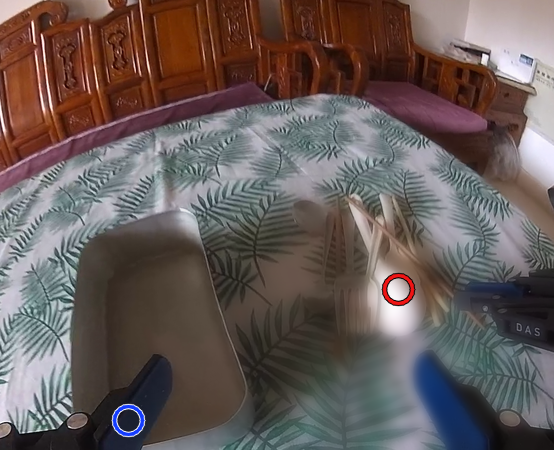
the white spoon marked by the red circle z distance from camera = 0.237 m.
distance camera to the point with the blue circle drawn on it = 0.071 m.
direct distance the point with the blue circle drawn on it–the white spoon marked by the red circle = 0.222 m.
